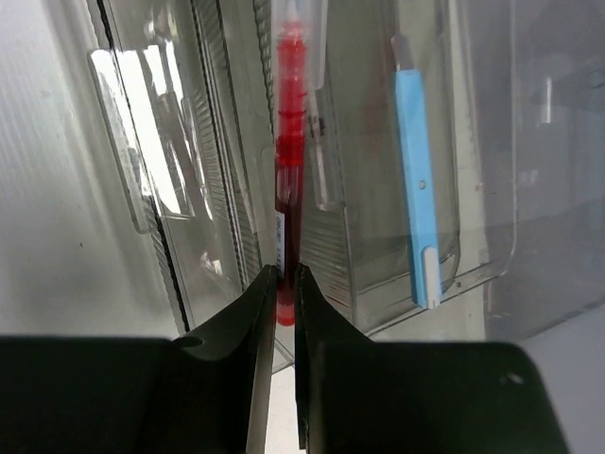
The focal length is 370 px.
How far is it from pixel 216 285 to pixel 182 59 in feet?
0.513

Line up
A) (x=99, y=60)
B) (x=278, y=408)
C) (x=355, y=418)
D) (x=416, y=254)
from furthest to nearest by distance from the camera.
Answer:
(x=278, y=408) > (x=99, y=60) > (x=416, y=254) > (x=355, y=418)

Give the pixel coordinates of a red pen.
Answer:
(287, 161)

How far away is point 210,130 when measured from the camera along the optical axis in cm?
25.4

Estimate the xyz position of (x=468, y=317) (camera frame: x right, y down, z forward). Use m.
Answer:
(0.185, 0.094, 0.411)

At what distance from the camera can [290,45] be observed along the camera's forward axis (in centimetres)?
10.9

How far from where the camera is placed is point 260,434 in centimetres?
8.6

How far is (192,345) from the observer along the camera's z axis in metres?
0.071

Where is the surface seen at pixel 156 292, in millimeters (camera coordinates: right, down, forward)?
(-101, 41, 254)

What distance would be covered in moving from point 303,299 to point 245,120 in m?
0.183

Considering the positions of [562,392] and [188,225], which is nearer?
[188,225]

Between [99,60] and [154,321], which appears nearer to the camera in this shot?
[99,60]

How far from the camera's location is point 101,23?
217 mm

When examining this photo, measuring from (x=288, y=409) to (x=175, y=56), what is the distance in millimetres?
287

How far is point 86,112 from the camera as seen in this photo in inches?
8.67

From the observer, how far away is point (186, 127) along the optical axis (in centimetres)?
24.8

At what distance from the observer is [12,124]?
0.205 m

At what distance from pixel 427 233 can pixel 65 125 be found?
0.217m
